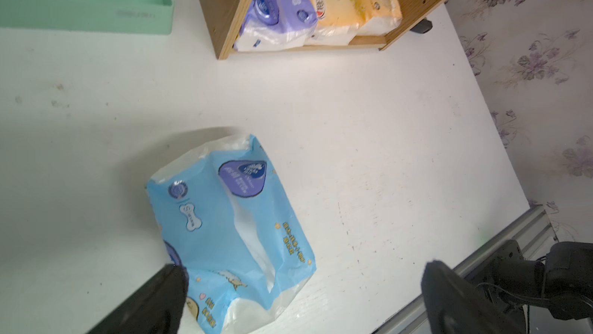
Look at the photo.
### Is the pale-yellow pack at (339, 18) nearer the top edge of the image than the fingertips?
Yep.

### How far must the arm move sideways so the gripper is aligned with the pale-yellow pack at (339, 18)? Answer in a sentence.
The lateral move that lines the hand up with the pale-yellow pack at (339, 18) is 4.5cm right.

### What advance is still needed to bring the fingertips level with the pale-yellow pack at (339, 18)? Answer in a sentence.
To be level with the pale-yellow pack at (339, 18), the gripper must still advance 31.1cm.

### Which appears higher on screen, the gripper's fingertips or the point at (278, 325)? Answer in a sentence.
The gripper's fingertips are higher in the picture.

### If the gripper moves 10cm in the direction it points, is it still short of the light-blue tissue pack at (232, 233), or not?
Nope.

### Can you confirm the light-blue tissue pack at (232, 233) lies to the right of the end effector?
Nope.

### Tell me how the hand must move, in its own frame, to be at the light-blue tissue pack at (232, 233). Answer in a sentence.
Measured from the fingertips in gripper coordinates, the light-blue tissue pack at (232, 233) lies 6.1cm left, 7.4cm down and 8.6cm forward.

